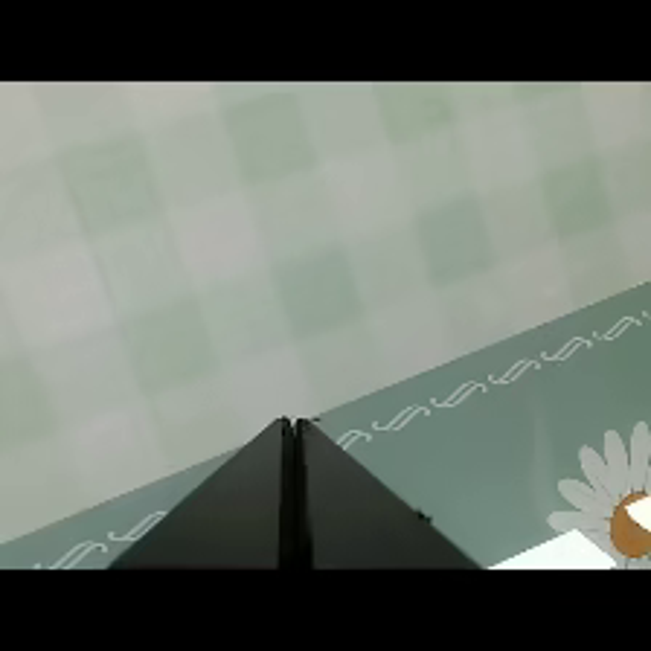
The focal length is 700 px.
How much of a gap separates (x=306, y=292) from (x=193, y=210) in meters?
0.068

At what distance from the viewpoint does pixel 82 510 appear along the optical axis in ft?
1.072

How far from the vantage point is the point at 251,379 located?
1.132ft

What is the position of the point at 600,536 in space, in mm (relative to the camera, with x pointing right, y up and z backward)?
(172, -116, -405)

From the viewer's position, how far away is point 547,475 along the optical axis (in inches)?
15.51

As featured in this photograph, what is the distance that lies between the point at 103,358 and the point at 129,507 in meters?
0.072

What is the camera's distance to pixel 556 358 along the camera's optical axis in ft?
1.286

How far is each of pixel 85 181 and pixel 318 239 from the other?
0.372 ft

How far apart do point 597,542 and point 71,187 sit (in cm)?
34.5

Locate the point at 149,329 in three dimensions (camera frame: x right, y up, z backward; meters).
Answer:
(-0.073, 0.003, -0.330)

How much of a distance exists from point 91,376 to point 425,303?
17.2 cm

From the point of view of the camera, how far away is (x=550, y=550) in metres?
0.397

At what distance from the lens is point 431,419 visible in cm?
37.3

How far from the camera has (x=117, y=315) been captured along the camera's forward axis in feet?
1.069

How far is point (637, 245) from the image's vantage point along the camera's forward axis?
0.402 meters

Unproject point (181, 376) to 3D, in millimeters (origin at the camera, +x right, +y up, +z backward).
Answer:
(-59, -19, -336)

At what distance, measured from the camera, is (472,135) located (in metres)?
0.369

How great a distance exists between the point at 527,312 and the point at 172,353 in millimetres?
194
